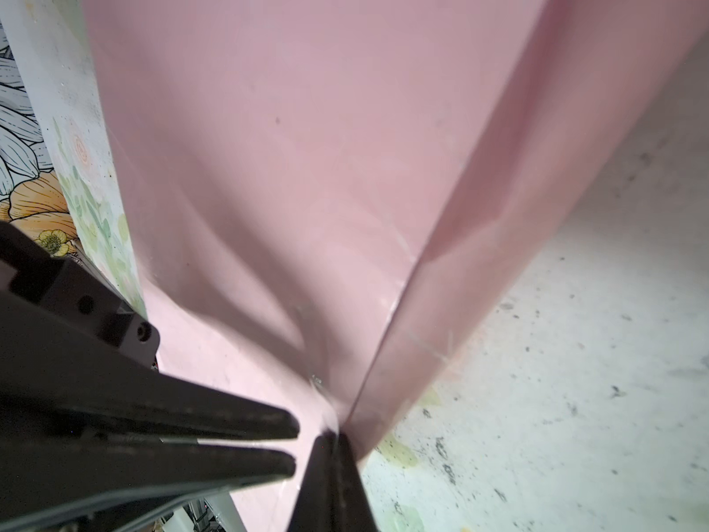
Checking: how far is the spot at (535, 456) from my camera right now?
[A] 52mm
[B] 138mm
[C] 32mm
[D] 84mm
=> [B]
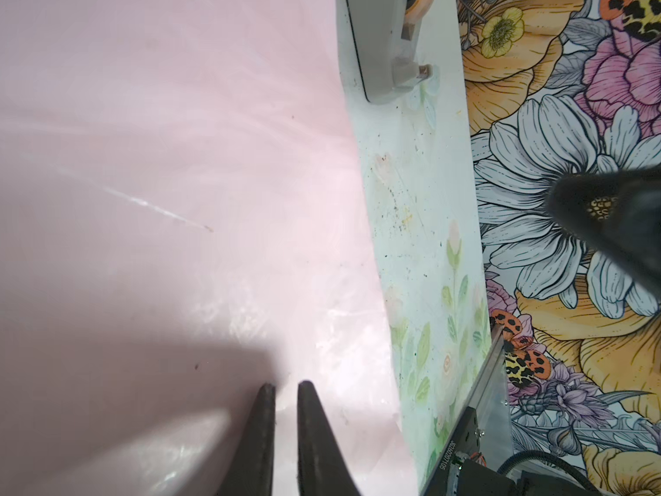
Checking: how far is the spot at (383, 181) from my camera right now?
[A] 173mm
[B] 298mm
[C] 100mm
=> [B]
